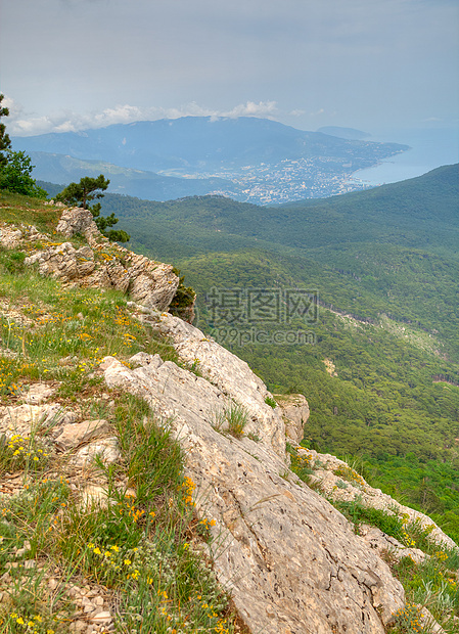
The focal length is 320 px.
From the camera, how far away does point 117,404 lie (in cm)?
365

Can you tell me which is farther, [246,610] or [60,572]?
[246,610]

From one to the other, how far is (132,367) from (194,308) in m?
14.2

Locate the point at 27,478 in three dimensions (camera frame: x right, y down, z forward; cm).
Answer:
(-163, 130, 254)

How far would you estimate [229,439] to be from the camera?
16.1 ft

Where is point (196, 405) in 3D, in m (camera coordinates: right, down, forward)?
(-0.55, 1.49, 5.32)

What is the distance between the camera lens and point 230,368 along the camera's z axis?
29.4 ft

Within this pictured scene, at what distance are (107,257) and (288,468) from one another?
38.8 ft

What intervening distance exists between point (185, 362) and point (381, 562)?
214 inches

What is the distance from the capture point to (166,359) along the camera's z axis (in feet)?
23.3

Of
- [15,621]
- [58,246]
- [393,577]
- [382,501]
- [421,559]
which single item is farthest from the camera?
[58,246]

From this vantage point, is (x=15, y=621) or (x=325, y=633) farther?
(x=325, y=633)

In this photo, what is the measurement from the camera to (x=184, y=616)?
2111 millimetres

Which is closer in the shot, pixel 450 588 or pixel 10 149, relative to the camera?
pixel 450 588

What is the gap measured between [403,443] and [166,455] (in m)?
88.0

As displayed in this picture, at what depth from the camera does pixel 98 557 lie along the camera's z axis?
7.23ft

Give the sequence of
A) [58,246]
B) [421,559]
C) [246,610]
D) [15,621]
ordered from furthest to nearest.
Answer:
1. [58,246]
2. [421,559]
3. [246,610]
4. [15,621]

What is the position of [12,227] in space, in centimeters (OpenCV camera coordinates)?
(-871, -360, 1270)

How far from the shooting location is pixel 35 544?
2080 millimetres

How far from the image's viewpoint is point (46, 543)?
7.12ft

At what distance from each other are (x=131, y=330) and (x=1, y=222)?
10110 millimetres

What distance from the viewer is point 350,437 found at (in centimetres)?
7094

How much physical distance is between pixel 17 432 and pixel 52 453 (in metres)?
0.45
